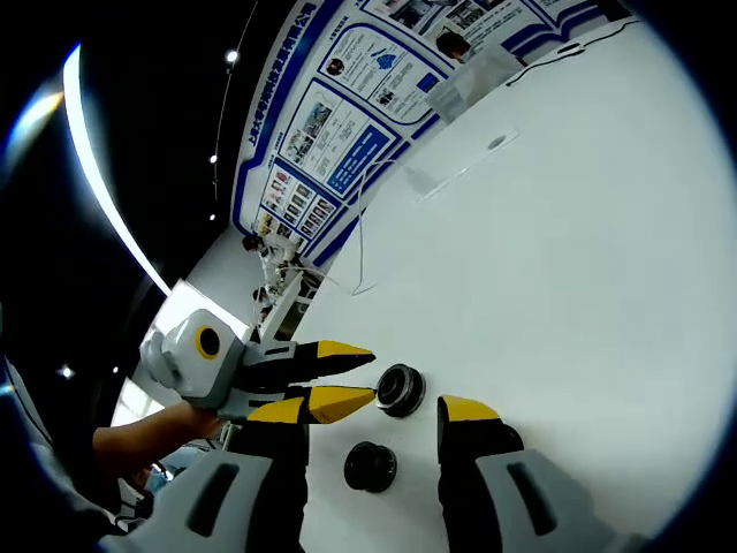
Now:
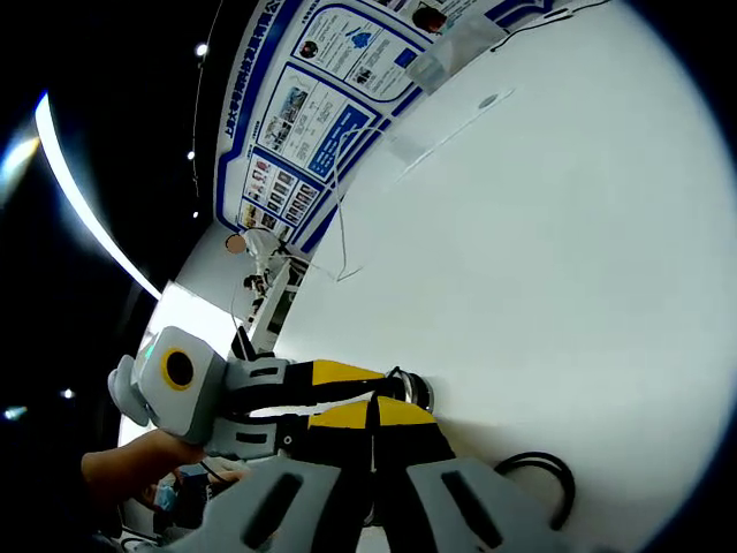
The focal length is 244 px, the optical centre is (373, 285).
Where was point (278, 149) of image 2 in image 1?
[299, 162]
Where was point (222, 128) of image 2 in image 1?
[246, 136]
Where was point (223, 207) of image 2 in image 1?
[240, 213]
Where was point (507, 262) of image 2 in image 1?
[491, 286]
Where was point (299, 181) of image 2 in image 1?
[317, 195]
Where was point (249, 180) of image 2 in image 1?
[268, 189]
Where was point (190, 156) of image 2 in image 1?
[212, 159]
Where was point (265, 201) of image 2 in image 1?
[282, 211]
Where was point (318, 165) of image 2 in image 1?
[337, 181]
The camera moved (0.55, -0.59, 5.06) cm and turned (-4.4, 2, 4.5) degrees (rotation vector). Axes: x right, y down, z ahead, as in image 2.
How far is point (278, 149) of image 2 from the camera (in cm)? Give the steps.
Same point in image 1: (299, 162)
Lens distortion: too large to triangulate
Depth by eye ≈ 232.3 cm
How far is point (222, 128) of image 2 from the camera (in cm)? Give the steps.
Same point in image 1: (246, 136)
Lens distortion: too large to triangulate
Depth by eye ≈ 208.3 cm
